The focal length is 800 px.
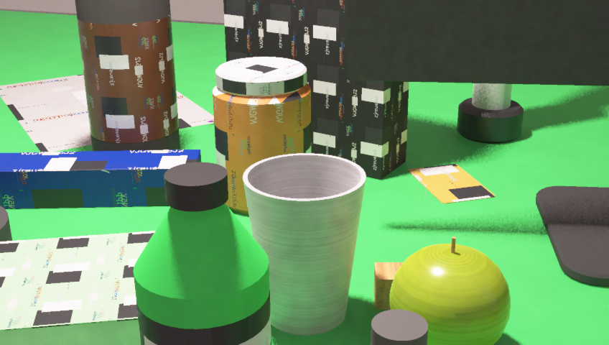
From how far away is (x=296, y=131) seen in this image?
0.690 metres

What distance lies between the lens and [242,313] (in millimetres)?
381

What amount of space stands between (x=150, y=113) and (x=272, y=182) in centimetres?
25.4

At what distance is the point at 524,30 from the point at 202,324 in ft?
1.191

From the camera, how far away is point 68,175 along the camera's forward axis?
28.24 inches

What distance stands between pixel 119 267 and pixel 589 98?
0.695 meters

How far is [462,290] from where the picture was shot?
0.476m

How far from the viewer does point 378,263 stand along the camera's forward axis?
1.899 feet

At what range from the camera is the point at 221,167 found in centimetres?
38.9

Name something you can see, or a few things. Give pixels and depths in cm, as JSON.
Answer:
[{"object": "cup", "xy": [306, 235], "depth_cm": 50.0}, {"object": "bottle", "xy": [202, 268], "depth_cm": 37.2}]

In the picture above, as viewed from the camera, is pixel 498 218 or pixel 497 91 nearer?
pixel 498 218

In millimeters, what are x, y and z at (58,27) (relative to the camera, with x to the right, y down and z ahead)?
(-446, -262, 1452)

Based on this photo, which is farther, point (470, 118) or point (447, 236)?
point (470, 118)

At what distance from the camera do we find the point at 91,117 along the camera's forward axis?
0.780 m

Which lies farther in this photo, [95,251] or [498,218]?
[498,218]

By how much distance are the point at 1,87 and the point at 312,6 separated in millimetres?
541

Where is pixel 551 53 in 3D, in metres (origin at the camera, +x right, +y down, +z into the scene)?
(0.188, -0.091, 0.611)

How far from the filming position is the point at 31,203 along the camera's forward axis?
72.7 cm
